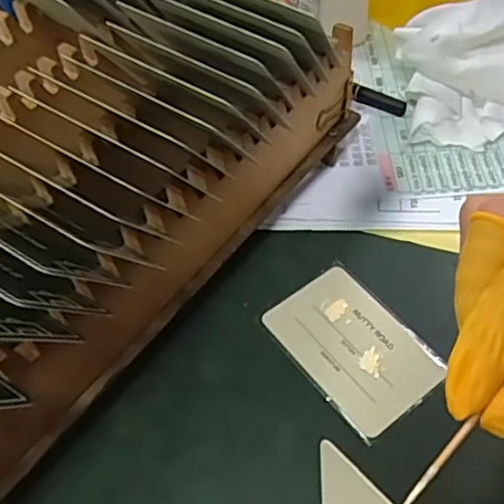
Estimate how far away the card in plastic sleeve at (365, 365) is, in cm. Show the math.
Endpoints: (299, 289), (411, 410)
Actual span ≈ 8.3 cm
Span in the image = √((411 − 299)² + (410 − 289)²) = 165 px
Focal length ≈ 620 px
Depth = focal length × actual span / span in the image = 620 × 8.3 / 165 = 31.2 cm
